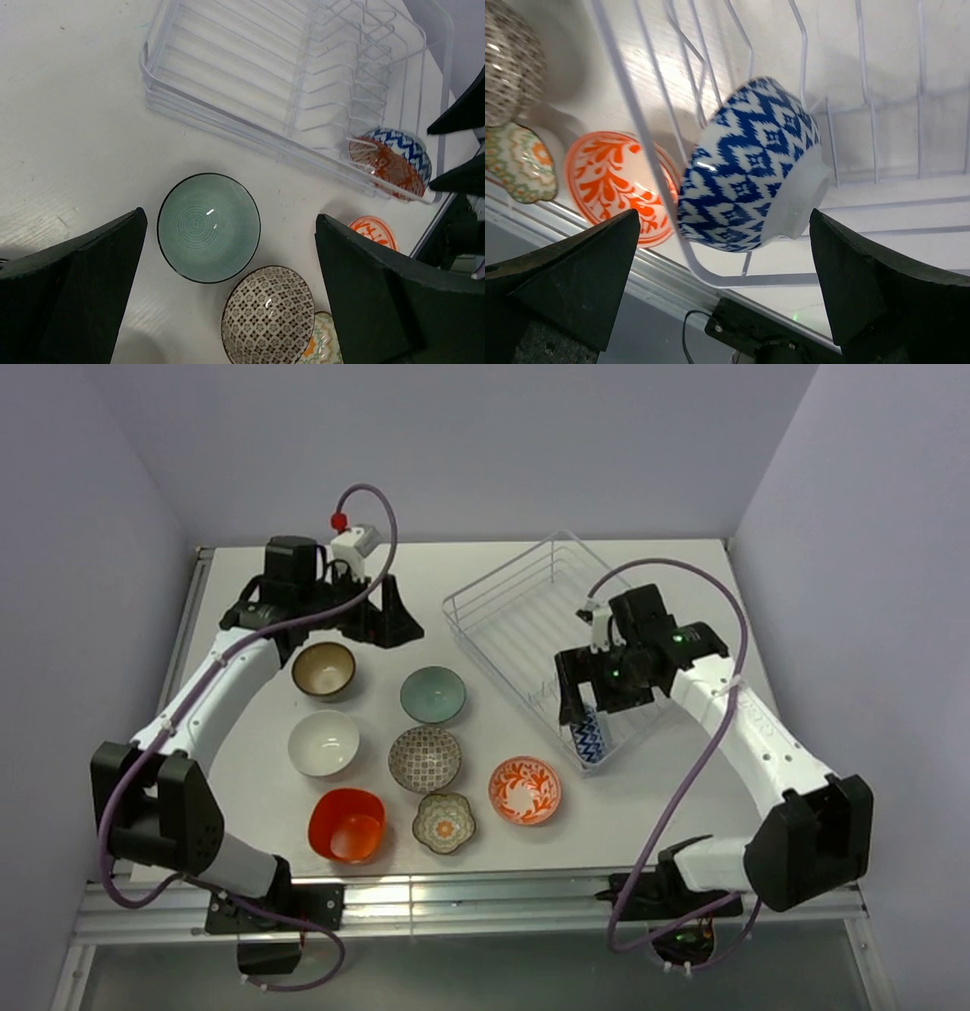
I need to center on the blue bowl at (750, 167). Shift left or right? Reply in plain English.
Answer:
I'm going with right.
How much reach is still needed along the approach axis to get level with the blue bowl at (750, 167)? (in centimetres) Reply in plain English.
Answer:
About 1.6 cm.
